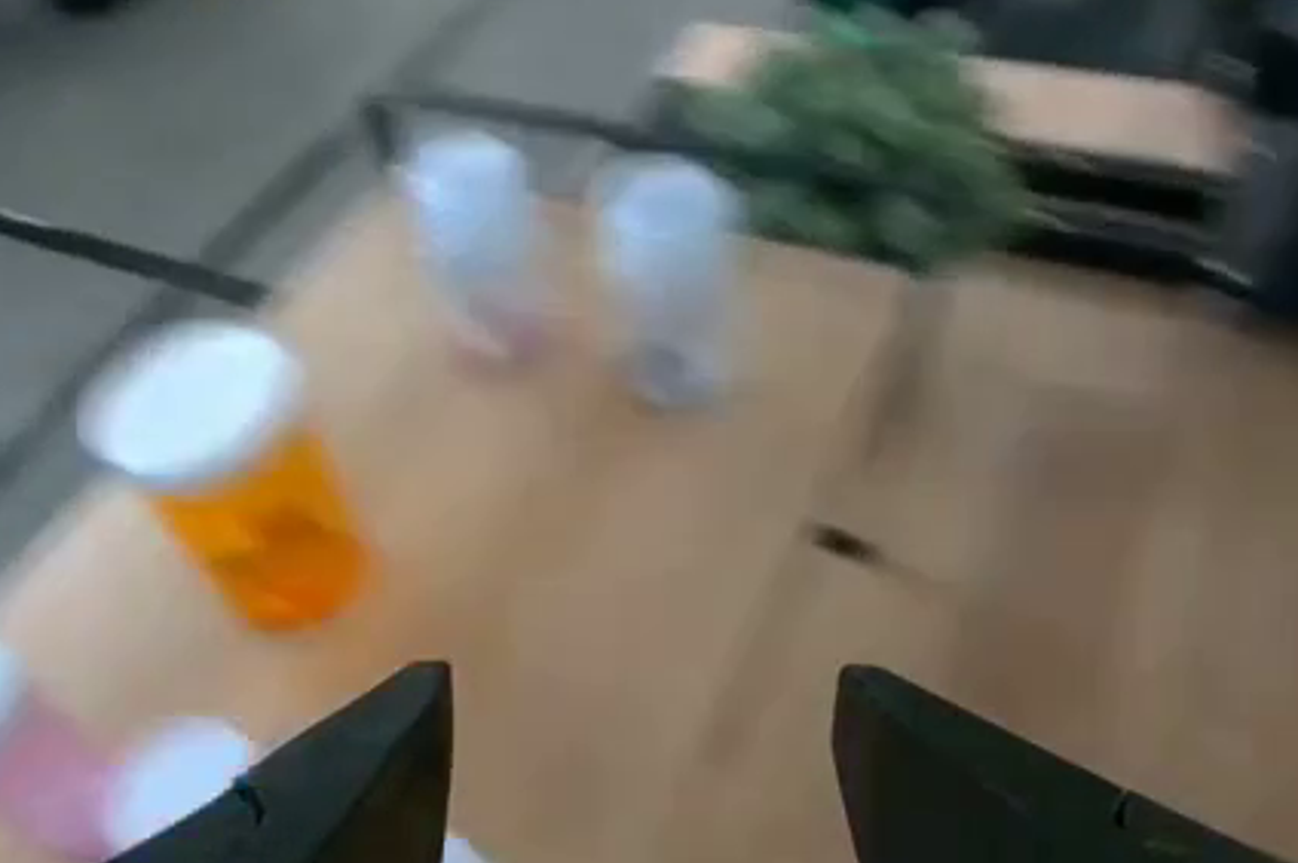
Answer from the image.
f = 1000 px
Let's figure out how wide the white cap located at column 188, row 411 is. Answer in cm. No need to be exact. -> About 4 cm
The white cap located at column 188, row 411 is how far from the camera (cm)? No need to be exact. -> About 21 cm
